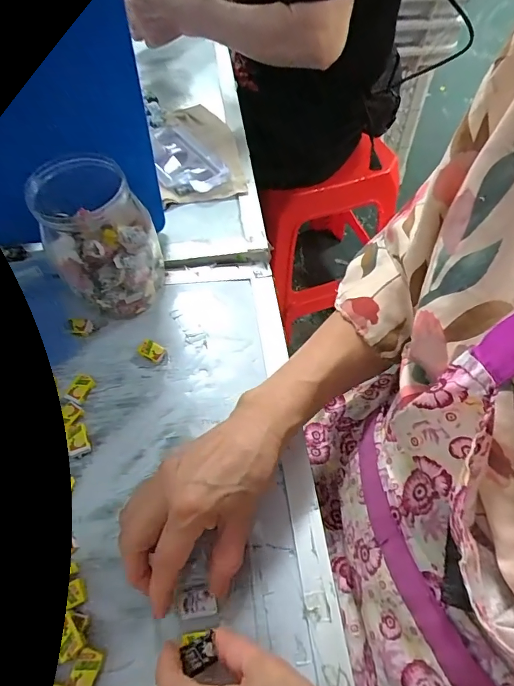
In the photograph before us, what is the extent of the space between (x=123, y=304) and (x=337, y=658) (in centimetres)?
34.3

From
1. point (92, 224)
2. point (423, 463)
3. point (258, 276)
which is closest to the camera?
point (423, 463)

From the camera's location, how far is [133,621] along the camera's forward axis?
29.1 cm

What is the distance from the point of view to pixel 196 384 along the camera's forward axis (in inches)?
15.08

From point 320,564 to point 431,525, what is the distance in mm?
93

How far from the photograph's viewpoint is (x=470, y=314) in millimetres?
230

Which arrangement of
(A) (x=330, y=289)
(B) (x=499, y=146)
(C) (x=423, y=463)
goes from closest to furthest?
(B) (x=499, y=146), (C) (x=423, y=463), (A) (x=330, y=289)

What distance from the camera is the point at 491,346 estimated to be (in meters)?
0.201

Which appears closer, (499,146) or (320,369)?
(499,146)

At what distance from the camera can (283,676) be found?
0.225 m

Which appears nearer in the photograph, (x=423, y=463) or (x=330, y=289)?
(x=423, y=463)

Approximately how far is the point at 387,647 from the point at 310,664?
53mm

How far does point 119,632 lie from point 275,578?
0.385ft

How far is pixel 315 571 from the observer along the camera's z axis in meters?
0.304

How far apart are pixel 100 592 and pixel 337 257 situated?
1.199 m

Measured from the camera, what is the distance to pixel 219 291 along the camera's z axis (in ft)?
1.480

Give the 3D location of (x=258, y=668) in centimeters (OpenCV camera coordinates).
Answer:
(0.1, 18.6, 23.1)

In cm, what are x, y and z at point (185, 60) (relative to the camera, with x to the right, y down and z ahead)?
(-12.5, -49.2, 70.3)

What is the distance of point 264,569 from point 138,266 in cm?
28.4

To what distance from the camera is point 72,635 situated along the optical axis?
27.7 centimetres

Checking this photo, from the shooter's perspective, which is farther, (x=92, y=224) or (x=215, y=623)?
(x=92, y=224)

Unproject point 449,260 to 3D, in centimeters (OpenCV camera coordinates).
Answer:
(11.2, -4.8, 23.5)

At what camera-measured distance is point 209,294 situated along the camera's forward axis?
0.448 m
